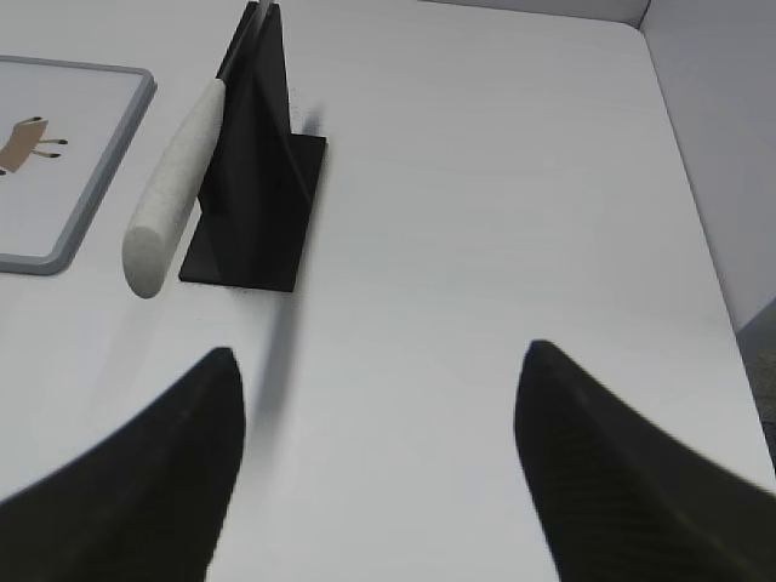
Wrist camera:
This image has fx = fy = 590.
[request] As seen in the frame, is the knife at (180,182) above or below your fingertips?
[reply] above
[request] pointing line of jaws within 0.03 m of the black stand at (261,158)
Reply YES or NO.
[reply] NO
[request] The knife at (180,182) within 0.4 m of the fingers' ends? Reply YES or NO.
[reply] YES
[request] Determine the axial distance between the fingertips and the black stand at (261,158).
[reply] around 0.300 m
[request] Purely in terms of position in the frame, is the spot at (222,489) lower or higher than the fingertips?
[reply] lower
